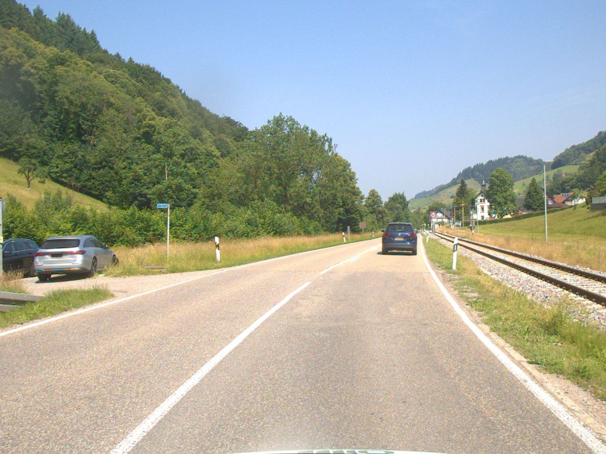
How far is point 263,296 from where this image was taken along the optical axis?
45.9 feet

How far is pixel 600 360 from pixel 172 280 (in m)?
13.7

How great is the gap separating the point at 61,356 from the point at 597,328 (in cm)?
749

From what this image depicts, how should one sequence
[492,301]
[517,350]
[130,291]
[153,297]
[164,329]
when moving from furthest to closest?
[130,291] > [153,297] > [492,301] > [164,329] > [517,350]

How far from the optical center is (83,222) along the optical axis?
48991 millimetres

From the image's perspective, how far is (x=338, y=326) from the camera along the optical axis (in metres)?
9.83

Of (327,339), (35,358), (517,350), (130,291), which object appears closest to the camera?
(35,358)

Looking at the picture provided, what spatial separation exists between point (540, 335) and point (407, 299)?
4.83 m

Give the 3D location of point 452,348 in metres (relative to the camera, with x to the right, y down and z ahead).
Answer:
(1.95, 1.51, 7.95)

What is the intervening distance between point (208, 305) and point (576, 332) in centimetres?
688

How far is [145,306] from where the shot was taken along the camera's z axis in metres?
12.2

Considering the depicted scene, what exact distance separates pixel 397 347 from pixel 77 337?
14.5ft

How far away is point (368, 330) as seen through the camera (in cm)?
934

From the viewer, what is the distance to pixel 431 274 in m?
19.2

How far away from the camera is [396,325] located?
31.9 ft

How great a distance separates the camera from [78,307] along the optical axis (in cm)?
1126

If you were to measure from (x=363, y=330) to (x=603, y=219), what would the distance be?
7405cm

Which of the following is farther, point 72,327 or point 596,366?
point 72,327

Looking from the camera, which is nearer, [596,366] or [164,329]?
[596,366]

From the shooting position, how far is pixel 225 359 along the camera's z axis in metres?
7.17

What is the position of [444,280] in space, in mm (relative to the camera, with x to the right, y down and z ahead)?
(4010, 1463, 17306)

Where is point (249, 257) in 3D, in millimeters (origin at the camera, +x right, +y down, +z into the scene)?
(-2532, 1347, 28791)

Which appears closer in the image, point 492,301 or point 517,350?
point 517,350
